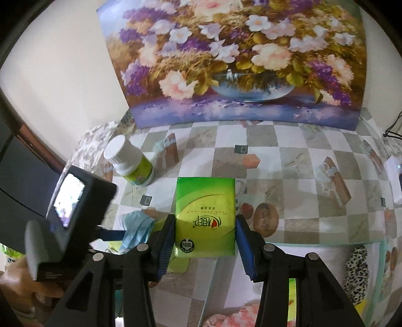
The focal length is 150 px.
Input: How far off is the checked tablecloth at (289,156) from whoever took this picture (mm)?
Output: 251 millimetres
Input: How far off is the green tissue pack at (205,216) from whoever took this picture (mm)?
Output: 111 millimetres
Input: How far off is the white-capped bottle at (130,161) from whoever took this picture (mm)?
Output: 238 millimetres
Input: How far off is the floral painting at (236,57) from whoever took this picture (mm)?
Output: 223 millimetres
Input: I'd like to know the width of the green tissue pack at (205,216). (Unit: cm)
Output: 4.4 centimetres
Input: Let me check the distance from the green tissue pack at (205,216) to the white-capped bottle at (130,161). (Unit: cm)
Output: 18.6 centimetres
